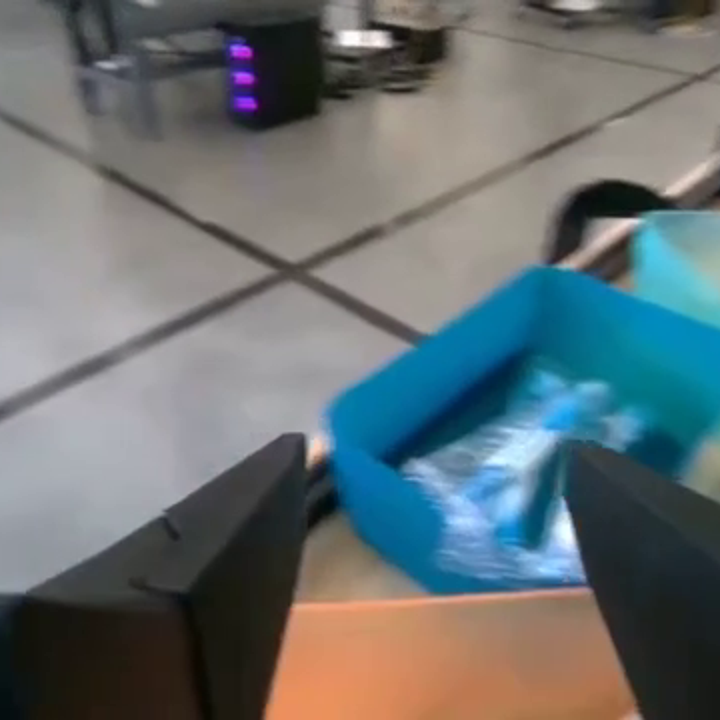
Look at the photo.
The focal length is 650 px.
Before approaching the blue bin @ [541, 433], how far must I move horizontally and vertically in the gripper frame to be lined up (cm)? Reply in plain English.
In the tool frame, pointing the fingers straight at the blue bin @ [541, 433] calls for a shift of 5.7 cm to the right and 6.6 cm down.

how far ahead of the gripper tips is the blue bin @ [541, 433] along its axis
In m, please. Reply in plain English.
Measured along the approach axis, the fingertips are short of the blue bin @ [541, 433] by 0.153 m.

